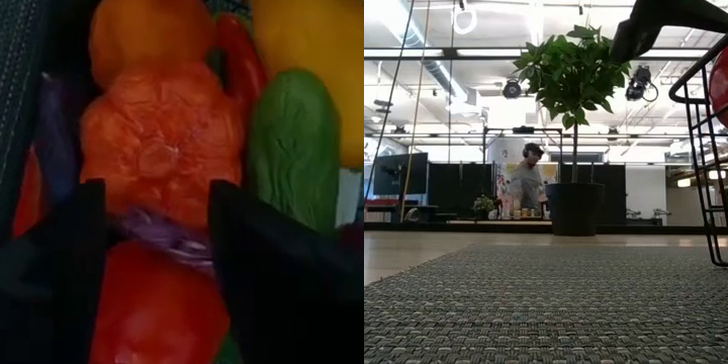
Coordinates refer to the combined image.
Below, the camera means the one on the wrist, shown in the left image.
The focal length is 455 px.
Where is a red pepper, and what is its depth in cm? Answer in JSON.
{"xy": [154, 318], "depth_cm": 16.1}
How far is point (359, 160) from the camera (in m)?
0.196
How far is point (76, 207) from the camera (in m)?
0.088
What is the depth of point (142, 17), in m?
0.231
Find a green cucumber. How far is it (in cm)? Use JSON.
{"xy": [294, 150], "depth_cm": 17.4}
